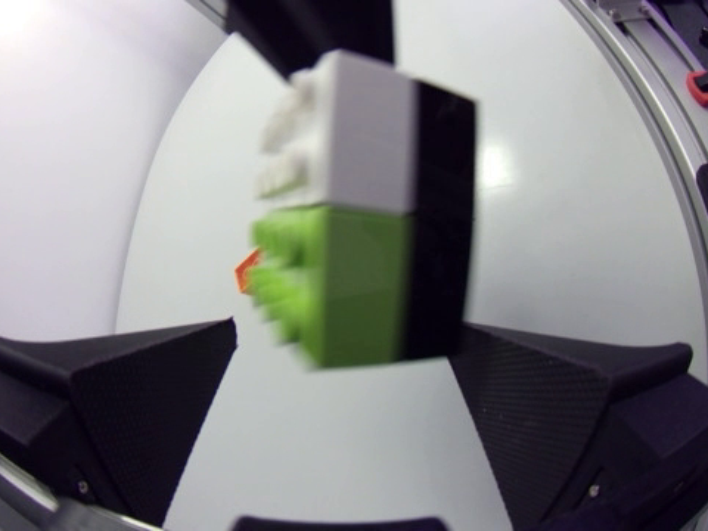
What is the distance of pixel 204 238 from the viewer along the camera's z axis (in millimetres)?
442

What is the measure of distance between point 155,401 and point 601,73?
36.5cm

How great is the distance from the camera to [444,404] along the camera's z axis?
0.222m

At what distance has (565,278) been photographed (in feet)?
0.654

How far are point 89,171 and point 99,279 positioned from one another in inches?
9.61

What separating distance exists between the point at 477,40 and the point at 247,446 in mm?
497

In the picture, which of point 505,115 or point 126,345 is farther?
point 505,115

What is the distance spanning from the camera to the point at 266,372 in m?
0.316

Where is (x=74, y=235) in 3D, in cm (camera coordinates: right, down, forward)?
(-58.1, -5.0, 51.8)

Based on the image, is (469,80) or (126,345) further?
(469,80)

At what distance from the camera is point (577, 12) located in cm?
20.9

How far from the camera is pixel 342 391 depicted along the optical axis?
0.268 meters

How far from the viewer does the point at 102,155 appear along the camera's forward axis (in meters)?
0.582

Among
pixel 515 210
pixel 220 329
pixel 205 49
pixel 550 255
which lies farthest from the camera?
pixel 205 49

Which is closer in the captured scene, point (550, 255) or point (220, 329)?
point (220, 329)

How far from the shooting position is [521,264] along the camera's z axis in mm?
219

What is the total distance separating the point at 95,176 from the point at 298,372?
0.661 m

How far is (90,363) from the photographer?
4.4 cm

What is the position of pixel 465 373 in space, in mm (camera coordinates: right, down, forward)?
(34, 33, 94)

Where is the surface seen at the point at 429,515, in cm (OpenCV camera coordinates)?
(6.0, 19.1, 19.8)

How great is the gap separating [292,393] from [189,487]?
0.796 ft

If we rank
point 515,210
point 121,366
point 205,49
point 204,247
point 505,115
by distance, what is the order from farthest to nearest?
point 205,49 > point 204,247 > point 505,115 > point 515,210 > point 121,366
